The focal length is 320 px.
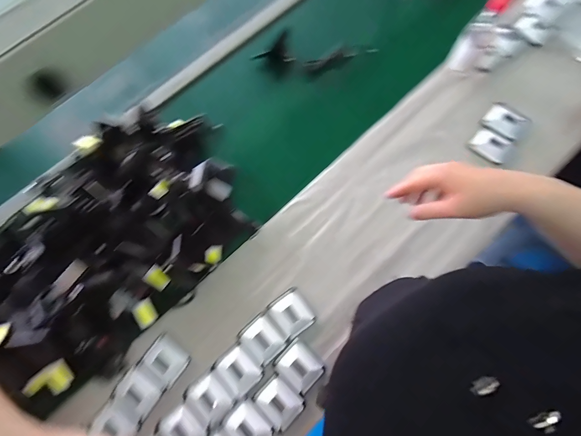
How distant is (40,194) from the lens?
715mm

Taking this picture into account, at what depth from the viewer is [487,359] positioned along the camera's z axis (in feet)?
1.003

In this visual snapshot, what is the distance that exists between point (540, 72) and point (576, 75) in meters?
0.069

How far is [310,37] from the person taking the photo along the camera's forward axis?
104.3cm

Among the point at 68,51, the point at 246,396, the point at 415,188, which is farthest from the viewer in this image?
the point at 68,51

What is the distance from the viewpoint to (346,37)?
102.3 cm

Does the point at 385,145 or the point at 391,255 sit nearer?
the point at 391,255

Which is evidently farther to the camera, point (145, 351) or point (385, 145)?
point (385, 145)

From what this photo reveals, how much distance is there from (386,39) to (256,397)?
103.2 centimetres

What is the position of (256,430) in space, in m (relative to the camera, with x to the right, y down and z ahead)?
(-0.059, 0.370, 0.552)

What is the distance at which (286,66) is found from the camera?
80.6 cm

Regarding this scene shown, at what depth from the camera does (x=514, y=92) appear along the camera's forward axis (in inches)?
29.51

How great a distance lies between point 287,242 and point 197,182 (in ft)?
0.713

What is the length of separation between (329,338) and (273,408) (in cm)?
15.7

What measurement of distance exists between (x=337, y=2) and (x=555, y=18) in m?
0.559

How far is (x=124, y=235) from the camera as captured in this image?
2.156 feet

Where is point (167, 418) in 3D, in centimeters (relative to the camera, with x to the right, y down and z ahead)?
(-22.2, 36.2, 57.0)

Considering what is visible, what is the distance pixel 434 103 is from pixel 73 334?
88.1 centimetres

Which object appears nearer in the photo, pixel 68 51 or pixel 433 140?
pixel 433 140

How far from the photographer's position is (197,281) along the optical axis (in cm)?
62.9

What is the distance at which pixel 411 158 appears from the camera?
71.4 centimetres

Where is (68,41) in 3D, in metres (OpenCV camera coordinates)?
(-0.556, -0.442, 0.792)

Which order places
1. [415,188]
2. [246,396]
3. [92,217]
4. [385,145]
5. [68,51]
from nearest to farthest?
[415,188], [246,396], [92,217], [385,145], [68,51]
